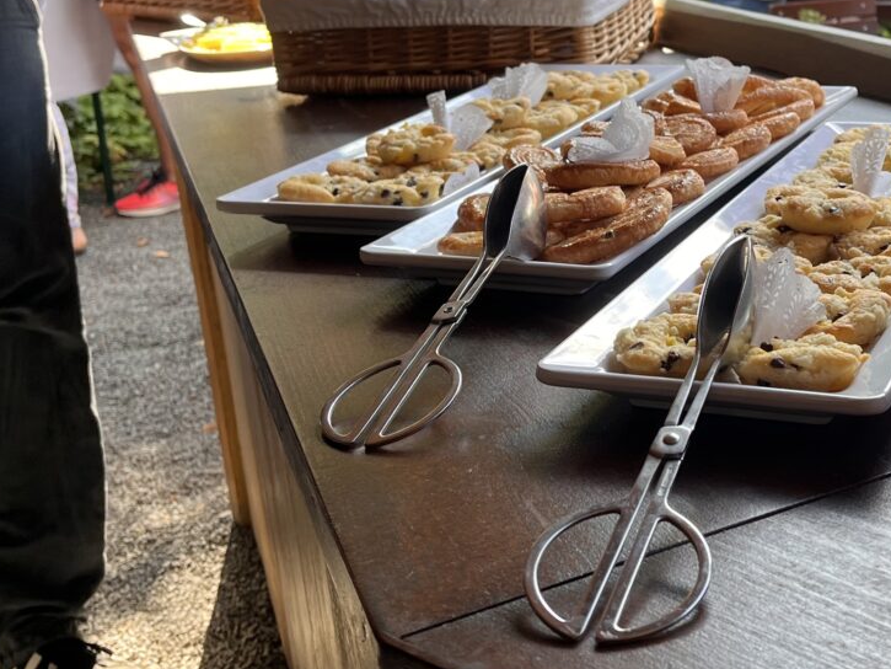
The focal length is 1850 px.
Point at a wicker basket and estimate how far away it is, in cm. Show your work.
Pixel: (451, 51)
Opposite edges: (274, 67), (651, 27)
Size in pixels = √((651 - 274)² + (67 - 27)²) = 379 px
Actual size ≈ 41.9 cm
Depth = focal length · actual size / size in pixels = 1850 · 41.9 / 379 = 204.5 cm
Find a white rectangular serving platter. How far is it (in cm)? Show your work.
Pixel: (579, 273)
Opposite edges: (366, 262), (854, 92)
Size in pixels = √((854 - 366)² + (262 - 92)²) = 517 px
Actual size ≈ 37.8 cm
Depth = focal length · actual size / size in pixels = 1850 · 37.8 / 517 = 135.3 cm
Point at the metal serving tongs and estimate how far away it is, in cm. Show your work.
Pixel: (655, 478)
Opposite edges: (596, 640), (750, 242)
Size in pixels = √((750 - 596)² + (640 - 242)²) = 427 px
Actual size ≈ 23.1 cm
Depth = focal length · actual size / size in pixels = 1850 · 23.1 / 427 = 100.1 cm
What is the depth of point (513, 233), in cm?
130.4
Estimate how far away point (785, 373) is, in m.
1.087
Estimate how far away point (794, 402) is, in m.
1.076
